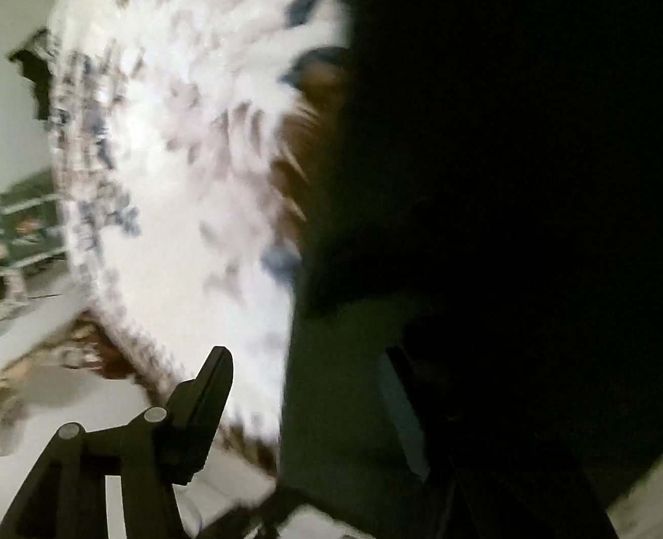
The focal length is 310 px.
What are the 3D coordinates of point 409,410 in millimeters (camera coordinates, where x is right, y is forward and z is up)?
(21, 78, -37)

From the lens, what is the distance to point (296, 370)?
0.161m

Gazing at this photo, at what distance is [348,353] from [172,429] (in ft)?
0.277

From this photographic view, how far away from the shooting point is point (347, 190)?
117mm

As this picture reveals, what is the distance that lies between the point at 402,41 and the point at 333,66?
0.108 feet

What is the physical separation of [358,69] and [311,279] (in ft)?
0.286

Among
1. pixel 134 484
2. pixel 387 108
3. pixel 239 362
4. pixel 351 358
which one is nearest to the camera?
pixel 134 484

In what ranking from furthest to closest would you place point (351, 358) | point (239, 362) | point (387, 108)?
point (239, 362) > point (351, 358) > point (387, 108)

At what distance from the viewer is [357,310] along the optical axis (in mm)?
127

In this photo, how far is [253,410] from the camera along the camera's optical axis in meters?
0.221

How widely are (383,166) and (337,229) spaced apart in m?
0.032

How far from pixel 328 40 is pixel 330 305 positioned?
11.1 centimetres

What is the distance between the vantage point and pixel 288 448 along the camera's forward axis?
18.7 cm

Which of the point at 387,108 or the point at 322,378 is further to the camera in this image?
the point at 322,378

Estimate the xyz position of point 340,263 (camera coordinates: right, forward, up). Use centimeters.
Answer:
(0.3, 12.6, 0.2)

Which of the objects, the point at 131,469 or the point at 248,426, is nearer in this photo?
the point at 131,469

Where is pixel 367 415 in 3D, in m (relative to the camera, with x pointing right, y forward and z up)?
(0.017, 0.139, -0.067)

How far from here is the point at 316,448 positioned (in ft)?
0.554

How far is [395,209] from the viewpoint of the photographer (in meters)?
0.107

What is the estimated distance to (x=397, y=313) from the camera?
11.6cm

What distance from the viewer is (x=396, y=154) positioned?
0.332ft

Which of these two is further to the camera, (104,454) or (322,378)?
(322,378)
